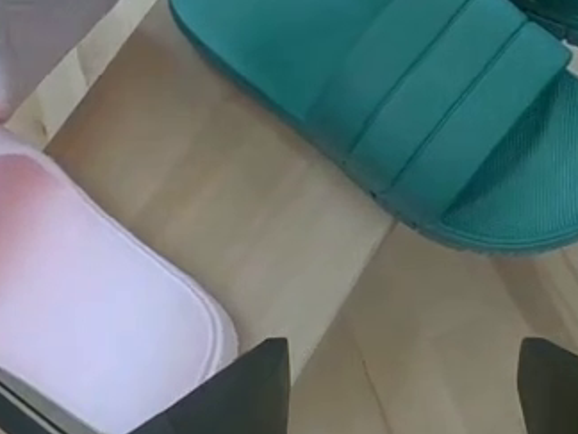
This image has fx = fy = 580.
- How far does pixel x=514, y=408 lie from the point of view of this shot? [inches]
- About 14.5 inches
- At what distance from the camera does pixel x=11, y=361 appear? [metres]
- About 0.273 metres
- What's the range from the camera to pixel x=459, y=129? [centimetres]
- About 23.8 centimetres
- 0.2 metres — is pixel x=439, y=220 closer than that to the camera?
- No
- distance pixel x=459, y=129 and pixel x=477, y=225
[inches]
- About 1.7 inches
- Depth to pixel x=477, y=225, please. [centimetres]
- About 24.9 centimetres
